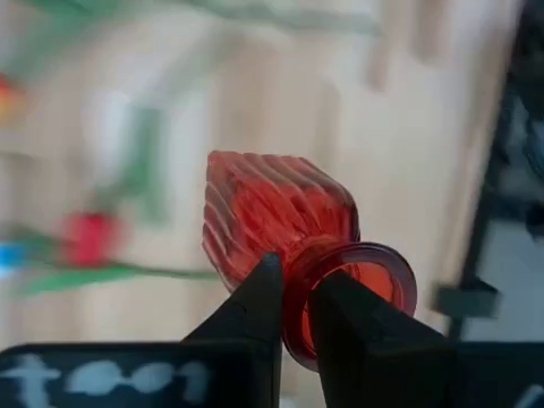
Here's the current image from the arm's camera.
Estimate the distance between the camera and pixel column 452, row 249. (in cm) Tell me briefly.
About 32.8 cm.

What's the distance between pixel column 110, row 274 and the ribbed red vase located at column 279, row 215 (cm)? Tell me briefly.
Approximately 23.7 cm.

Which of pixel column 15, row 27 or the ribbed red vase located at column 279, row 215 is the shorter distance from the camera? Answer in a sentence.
The ribbed red vase located at column 279, row 215 is nearer.

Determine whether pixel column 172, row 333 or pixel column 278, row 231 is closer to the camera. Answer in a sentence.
It's pixel column 278, row 231.

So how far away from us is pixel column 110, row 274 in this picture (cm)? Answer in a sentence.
Pixel column 110, row 274 sits about 30.7 cm away.

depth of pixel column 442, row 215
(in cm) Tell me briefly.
Depth: 32.2 cm.

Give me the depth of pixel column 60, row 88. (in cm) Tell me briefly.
28.6 cm, roughly.

